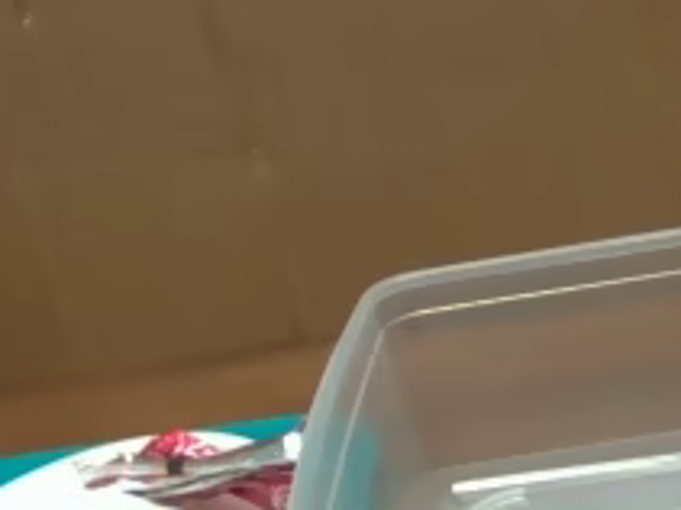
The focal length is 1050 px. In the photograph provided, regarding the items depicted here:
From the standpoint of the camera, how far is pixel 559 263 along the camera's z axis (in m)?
0.40

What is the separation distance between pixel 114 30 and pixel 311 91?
11.1 centimetres

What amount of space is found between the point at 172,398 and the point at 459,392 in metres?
0.25

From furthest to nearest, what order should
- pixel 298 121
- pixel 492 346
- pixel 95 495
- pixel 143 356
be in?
pixel 143 356 > pixel 298 121 > pixel 95 495 > pixel 492 346

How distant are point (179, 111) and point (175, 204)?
5.6 centimetres

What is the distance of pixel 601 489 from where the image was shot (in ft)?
1.36

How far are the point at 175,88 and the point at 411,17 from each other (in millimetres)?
137

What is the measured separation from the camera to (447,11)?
1.846ft

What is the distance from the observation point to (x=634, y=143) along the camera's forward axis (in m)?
0.57

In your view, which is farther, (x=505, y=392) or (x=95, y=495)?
(x=95, y=495)

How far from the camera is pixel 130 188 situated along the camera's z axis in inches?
24.72

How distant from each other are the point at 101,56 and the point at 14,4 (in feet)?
0.17

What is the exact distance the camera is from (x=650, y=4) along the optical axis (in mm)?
545

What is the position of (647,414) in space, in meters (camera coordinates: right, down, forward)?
(0.129, 0.067, 0.426)

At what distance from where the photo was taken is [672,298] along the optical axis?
402 millimetres

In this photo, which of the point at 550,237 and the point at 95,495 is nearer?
the point at 95,495

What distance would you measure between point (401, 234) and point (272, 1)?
0.15 m

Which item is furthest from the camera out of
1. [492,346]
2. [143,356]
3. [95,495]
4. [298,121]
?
[143,356]

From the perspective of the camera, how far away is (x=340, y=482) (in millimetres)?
306

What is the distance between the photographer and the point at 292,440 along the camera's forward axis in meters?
0.41

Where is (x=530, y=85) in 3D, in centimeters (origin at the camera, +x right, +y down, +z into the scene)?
(10.4, -9.0, 57.0)

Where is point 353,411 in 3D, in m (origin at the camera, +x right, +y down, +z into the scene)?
(0.005, 0.052, 0.341)
